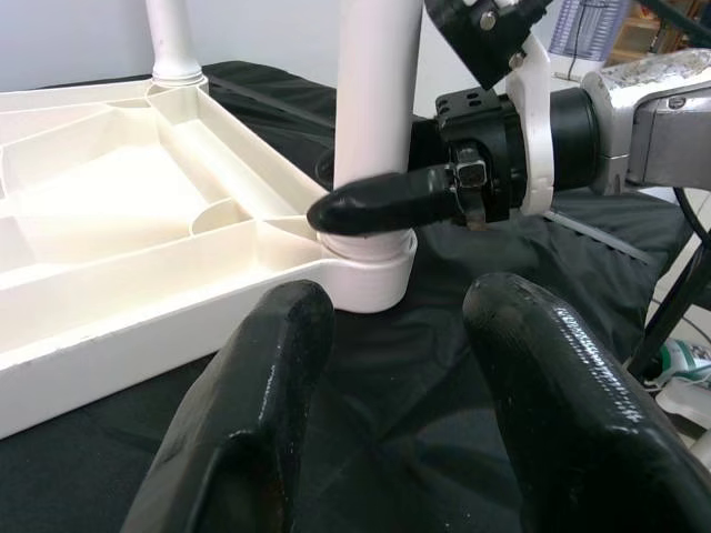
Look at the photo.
the surface at (482, 129) further from lens than the surface at (50, 490)
(yes/no)
Yes.
At what distance from the camera does the surface at (667, 403) appear, in mm? Just the number.
944
ok so the surface at (354, 242) and the surface at (353, 513), which one is further away from the camera in this shot
surface at (354, 242)
Determine whether the surface at (363, 468) is positioned farther from the camera than the surface at (527, 118). (yes/no)
No.
I'm wondering how far the surface at (353, 513) is from the surface at (50, 490). Use mm. Just the number.
95
